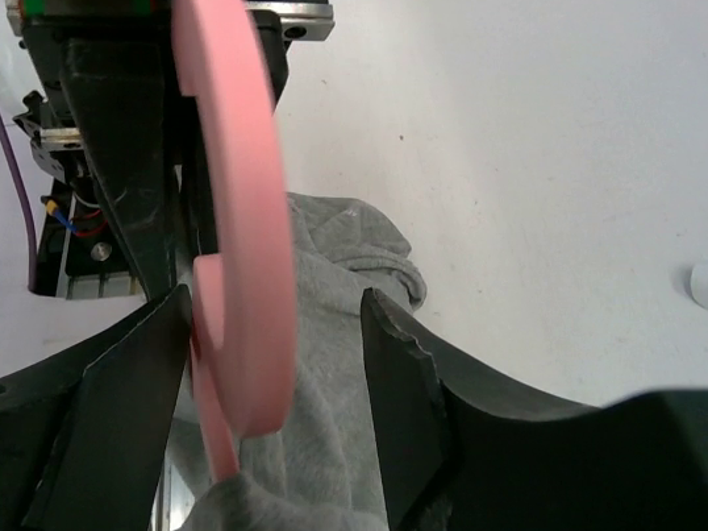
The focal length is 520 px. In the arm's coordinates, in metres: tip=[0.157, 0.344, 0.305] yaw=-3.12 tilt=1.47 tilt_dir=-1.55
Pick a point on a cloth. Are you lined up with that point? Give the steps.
Cloth: pixel (357, 247)
Where the gripper would land if lowered straight down: (305, 470)
Error right in the image ≈ 0.048 m
Error up in the image ≈ 0.177 m
Image right, in the arm's axes = (cos(yaw), sin(yaw)) = (cos(-3.12), sin(-3.12)) = (-1.000, -0.022)
Image up, in the arm's axes = (-sin(yaw), cos(yaw)) = (0.022, -1.000)
Move = error right · image right + error up · image up = 0.048 · (-1.000, -0.022) + 0.177 · (0.022, -1.000) = (-0.044, -0.178) m
Target = tip + move = (0.157, 0.344) + (-0.044, -0.178) = (0.113, 0.166) m
Length of the move = √((-0.044)² + (-0.178)²) = 0.183 m
Lined up (within 0.02 m)? 0.183 ≥ 0.02, so no
